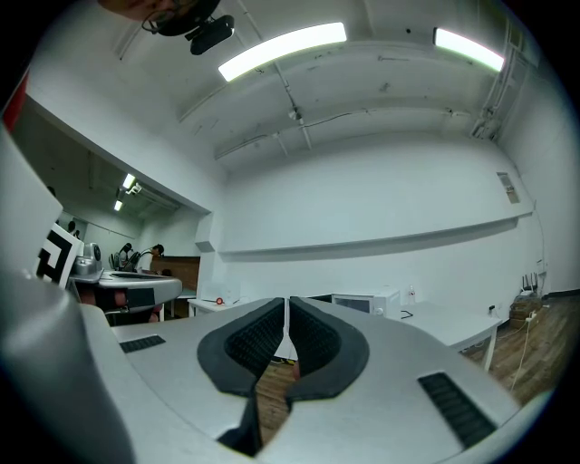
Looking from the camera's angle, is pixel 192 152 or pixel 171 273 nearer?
pixel 192 152

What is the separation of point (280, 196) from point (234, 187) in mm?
1073

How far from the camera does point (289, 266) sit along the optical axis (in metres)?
1.72

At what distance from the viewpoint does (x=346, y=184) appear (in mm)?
1600

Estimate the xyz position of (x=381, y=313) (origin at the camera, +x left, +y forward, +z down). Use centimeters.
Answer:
(-50.7, 59.6, 45.4)

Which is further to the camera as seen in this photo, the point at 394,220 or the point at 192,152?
the point at 192,152

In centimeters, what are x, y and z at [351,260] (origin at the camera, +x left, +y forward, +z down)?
(-70.8, 146.3, 34.9)

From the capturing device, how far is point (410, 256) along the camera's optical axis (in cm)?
121.6

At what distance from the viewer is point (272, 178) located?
2091 millimetres

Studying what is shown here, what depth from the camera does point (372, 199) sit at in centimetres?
142.6

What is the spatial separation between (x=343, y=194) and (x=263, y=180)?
128.8 cm

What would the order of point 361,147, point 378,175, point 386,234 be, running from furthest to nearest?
point 361,147, point 378,175, point 386,234

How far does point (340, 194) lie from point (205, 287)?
210.7 cm

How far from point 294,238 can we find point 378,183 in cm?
123.9

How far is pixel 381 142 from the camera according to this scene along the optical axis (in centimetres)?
158.5

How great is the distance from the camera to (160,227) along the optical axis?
11.154 feet

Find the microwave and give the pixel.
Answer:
[361,304]

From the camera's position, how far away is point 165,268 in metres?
2.89
